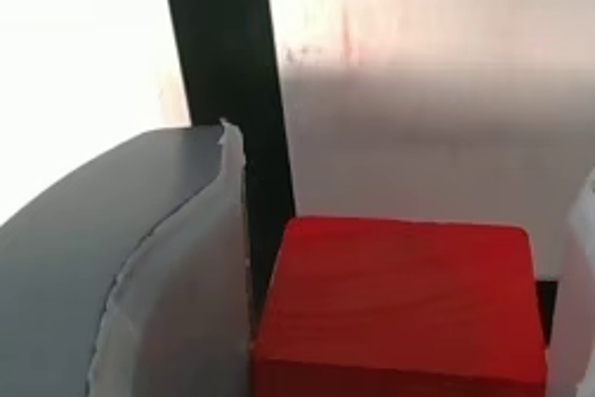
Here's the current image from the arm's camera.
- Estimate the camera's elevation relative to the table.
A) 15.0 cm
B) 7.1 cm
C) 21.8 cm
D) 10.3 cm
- A
